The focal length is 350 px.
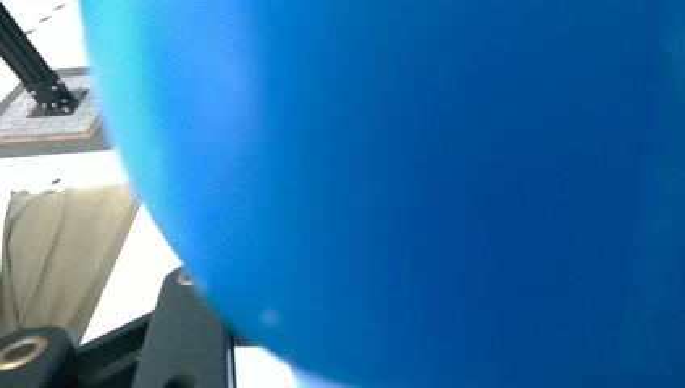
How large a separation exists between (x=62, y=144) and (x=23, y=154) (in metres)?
0.120

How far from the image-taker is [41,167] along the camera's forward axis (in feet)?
3.813

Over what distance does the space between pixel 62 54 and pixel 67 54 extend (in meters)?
0.023

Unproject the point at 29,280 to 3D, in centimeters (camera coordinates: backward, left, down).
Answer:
(-30.9, 27.7, 7.7)

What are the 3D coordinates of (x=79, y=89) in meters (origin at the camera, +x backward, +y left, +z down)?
(-1.395, 1.050, -0.416)

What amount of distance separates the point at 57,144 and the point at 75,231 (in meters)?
1.189

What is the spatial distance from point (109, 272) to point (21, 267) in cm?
6.6

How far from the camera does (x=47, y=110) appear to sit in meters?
1.308

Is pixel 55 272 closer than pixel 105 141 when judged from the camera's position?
Yes

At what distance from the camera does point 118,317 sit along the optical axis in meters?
0.166

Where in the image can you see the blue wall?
(420, 186)

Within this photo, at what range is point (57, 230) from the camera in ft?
1.087

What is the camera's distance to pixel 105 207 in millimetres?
360

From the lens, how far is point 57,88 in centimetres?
129.0

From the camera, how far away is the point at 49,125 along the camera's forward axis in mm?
1254

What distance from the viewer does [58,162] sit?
117.6cm

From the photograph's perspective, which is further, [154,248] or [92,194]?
[92,194]

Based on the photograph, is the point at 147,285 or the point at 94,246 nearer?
the point at 147,285
